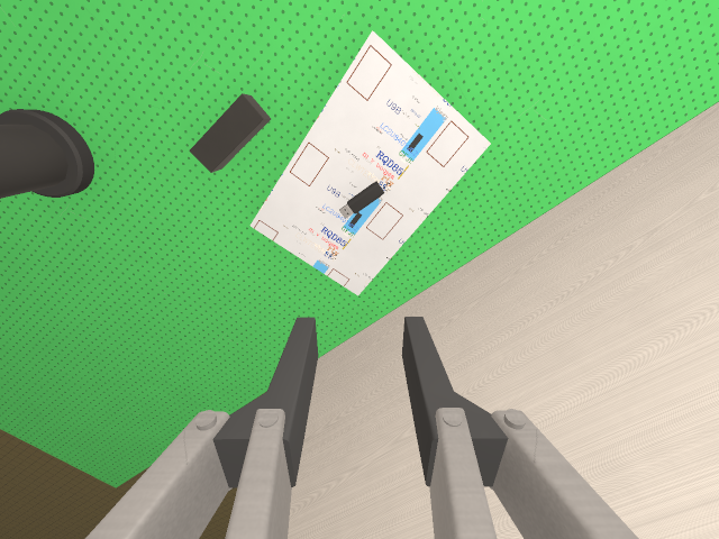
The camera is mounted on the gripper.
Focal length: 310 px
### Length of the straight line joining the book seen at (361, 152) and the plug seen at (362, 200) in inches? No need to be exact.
about 2 inches

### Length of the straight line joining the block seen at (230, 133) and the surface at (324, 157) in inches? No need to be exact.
about 4 inches

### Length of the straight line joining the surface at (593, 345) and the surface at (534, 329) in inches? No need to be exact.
about 5 inches

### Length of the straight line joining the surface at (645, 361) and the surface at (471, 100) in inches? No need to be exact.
about 20 inches

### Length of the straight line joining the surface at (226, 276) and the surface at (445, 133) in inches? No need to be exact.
about 13 inches

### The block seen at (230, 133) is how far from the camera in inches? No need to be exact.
about 12 inches

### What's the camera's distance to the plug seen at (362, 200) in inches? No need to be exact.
about 13 inches

